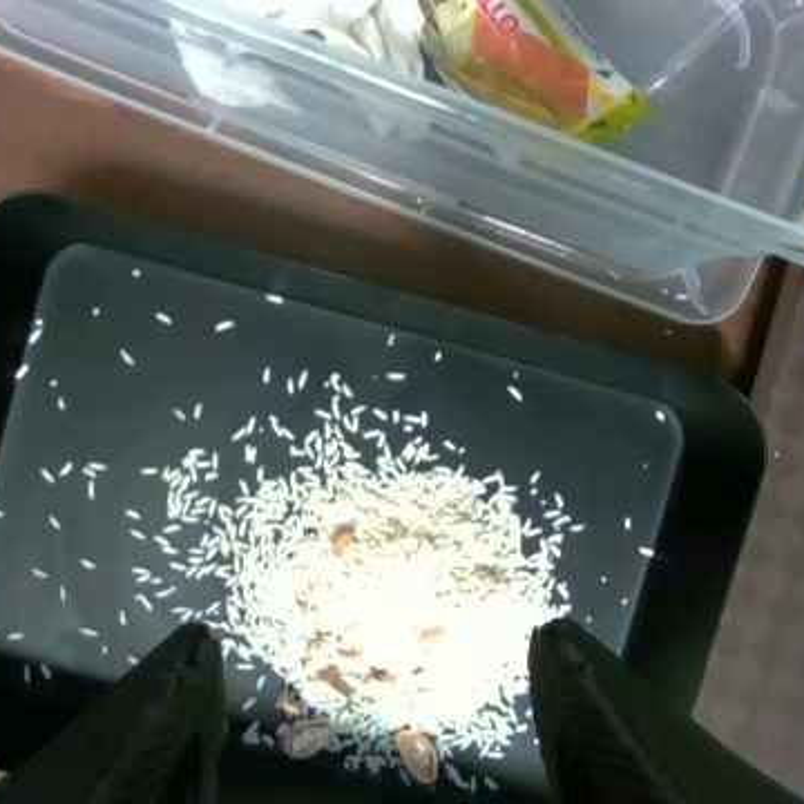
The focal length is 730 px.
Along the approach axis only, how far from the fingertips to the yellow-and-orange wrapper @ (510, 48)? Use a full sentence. The gripper's remaining advance to be level with the yellow-and-orange wrapper @ (510, 48) is 21.1 cm.
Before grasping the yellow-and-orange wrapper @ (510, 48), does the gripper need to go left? nope
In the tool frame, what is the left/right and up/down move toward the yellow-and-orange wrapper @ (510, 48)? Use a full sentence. The in-plane displacement from the gripper axis to the yellow-and-orange wrapper @ (510, 48) amounts to 5.0 cm to the right and 7.3 cm up.
